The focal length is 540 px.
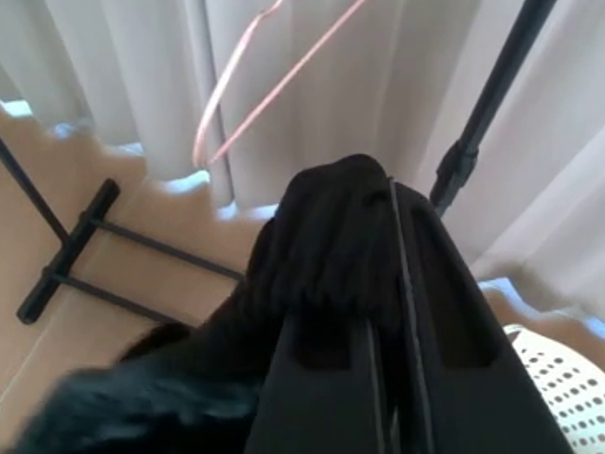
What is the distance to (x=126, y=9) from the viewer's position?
3.101ft

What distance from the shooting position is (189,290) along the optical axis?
4.406 feet

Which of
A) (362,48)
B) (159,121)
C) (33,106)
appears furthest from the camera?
(33,106)

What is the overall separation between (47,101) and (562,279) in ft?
4.364

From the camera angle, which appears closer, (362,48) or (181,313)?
(362,48)

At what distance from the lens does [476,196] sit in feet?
3.573

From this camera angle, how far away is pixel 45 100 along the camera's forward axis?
4.642 ft

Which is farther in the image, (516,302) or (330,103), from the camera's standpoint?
(516,302)

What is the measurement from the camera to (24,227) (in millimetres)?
1405

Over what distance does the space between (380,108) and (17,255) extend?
3.183 ft

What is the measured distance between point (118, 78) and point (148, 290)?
0.499 metres

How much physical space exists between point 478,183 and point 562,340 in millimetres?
544

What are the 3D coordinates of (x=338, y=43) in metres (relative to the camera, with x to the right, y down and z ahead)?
(0.059, -0.282, 0.829)

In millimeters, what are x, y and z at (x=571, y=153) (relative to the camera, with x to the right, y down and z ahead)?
(426, -117, 828)

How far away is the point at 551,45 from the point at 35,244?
1.238 metres

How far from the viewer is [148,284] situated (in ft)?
4.417

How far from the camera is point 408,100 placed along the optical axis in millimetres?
904

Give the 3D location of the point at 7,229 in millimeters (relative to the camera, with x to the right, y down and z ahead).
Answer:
(-737, 6, 1403)

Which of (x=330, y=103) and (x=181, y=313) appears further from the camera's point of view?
(x=181, y=313)

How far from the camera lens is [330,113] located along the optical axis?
0.971m

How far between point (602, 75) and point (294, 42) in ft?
1.531

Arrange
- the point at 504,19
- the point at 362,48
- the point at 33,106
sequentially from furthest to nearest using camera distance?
the point at 33,106 → the point at 362,48 → the point at 504,19

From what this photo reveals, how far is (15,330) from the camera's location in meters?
1.284
